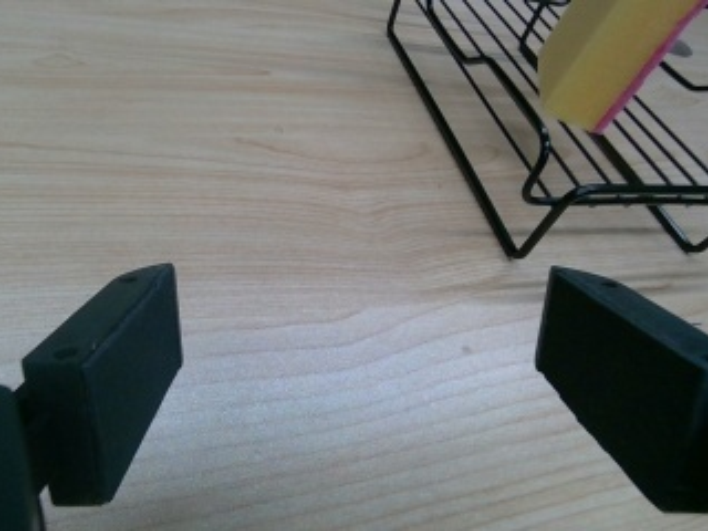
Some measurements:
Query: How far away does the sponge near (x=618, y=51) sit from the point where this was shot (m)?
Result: 0.203 metres
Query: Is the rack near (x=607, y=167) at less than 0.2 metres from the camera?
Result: no
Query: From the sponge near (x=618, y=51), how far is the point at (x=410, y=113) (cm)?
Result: 10.0 centimetres
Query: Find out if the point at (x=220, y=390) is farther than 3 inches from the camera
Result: yes
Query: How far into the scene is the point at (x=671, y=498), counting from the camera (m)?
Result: 0.071 metres
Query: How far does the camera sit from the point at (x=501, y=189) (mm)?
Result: 248 millimetres
